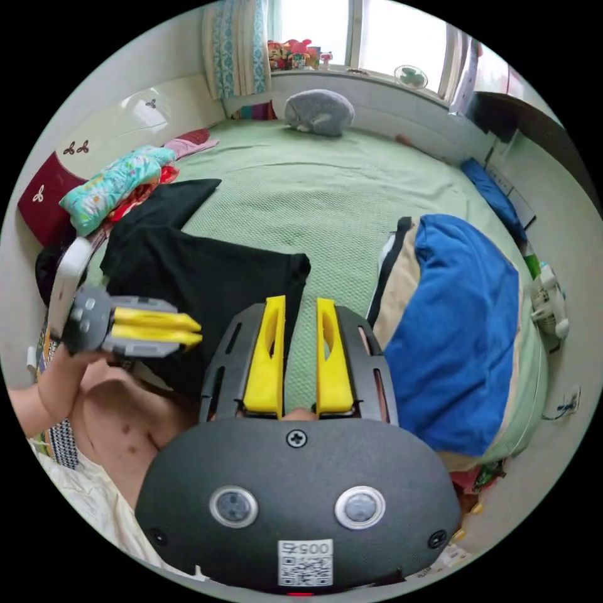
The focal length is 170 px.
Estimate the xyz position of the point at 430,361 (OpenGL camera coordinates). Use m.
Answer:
(0.131, -0.057, -0.148)

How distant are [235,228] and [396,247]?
0.377m

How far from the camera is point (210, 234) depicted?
0.391 meters

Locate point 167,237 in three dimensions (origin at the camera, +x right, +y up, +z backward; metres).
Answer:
(-0.344, 0.173, -0.344)

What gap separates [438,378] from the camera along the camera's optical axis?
14.3cm

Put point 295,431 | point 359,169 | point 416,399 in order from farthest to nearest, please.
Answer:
point 359,169
point 416,399
point 295,431

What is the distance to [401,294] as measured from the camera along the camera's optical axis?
20.3cm

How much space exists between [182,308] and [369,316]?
0.353m

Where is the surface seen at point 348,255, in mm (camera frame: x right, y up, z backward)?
(94, 105, -354)

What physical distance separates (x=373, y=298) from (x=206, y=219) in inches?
18.53

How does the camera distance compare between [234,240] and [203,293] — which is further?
[234,240]

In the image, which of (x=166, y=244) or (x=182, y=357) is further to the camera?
(x=166, y=244)

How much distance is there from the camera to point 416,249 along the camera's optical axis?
0.737 ft

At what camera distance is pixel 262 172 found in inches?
20.07

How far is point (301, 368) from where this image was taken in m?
0.272

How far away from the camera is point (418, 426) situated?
0.460 ft

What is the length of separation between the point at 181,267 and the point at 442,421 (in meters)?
0.525

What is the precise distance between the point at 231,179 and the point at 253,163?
142mm

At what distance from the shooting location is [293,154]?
23.47 inches

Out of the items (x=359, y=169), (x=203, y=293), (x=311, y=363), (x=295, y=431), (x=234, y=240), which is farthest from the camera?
(x=359, y=169)

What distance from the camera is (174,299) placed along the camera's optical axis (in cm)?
31.1

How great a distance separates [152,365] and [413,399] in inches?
18.86

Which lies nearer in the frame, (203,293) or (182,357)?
(182,357)
